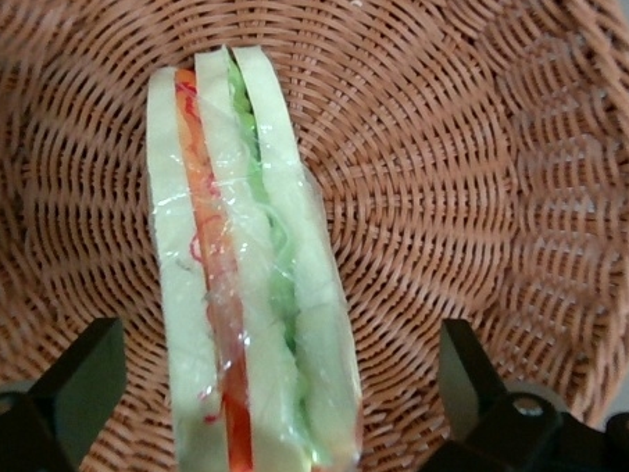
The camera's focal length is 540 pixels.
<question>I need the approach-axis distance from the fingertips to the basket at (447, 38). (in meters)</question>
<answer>Around 0.077 meters</answer>
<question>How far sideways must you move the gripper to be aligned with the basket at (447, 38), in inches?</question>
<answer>Right: 2.5 inches</answer>
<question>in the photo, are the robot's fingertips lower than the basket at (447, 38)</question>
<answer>Yes</answer>
